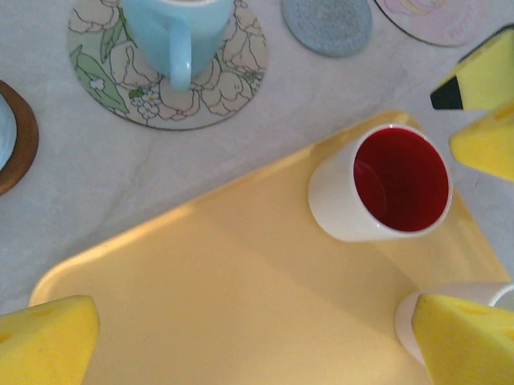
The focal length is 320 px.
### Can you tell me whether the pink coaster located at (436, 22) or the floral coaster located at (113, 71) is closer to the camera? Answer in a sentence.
In the depth comparison of the pink coaster located at (436, 22) and the floral coaster located at (113, 71), the closer one is the floral coaster.

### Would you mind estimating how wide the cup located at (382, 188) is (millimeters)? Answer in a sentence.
A gripper closing on the cup located at (382, 188) needs an opening of about 76 mm.

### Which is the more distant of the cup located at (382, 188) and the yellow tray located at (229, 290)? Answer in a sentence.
Seen from the camera, of the cup located at (382, 188) and the yellow tray located at (229, 290) the further one is the cup.

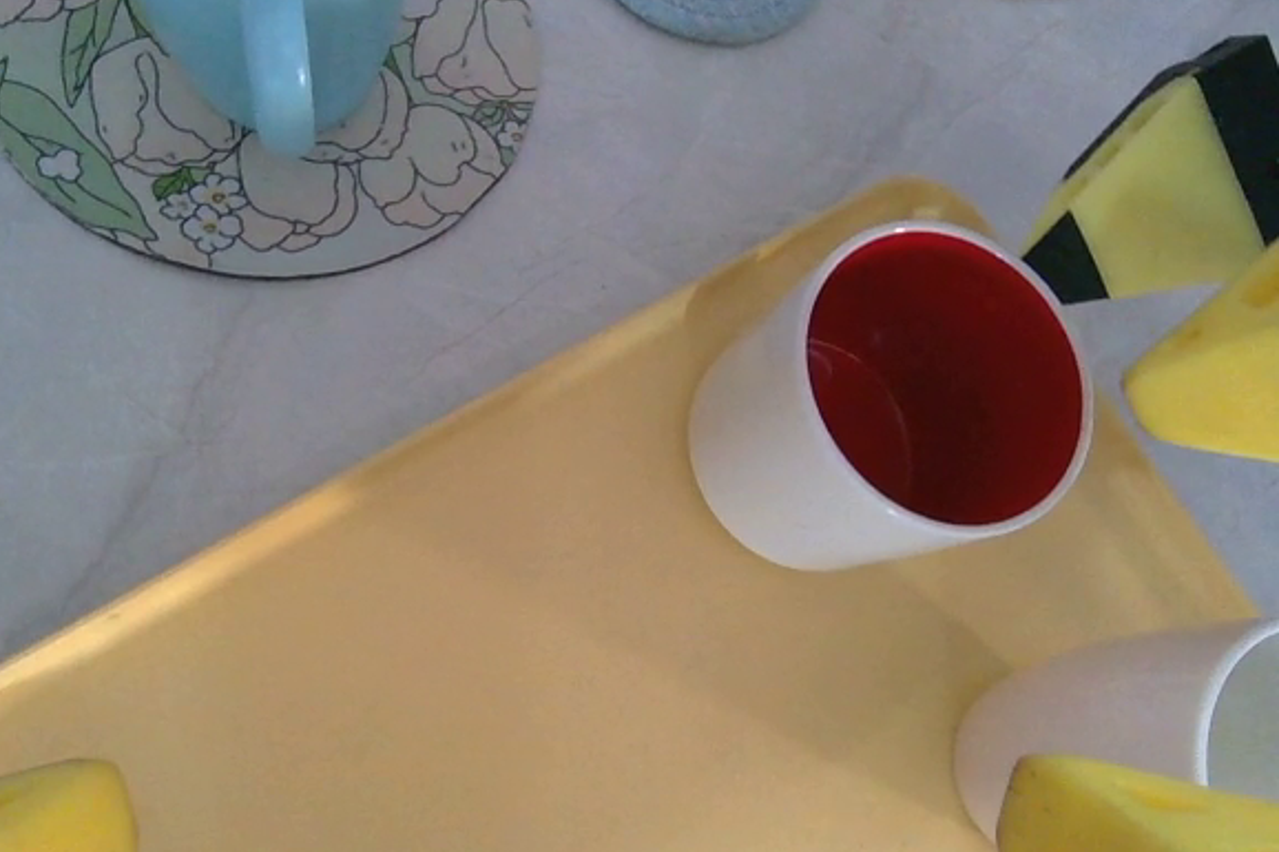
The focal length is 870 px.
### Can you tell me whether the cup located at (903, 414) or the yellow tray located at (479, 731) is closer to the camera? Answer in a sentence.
In the depth comparison of the cup located at (903, 414) and the yellow tray located at (479, 731), the closer one is the yellow tray.

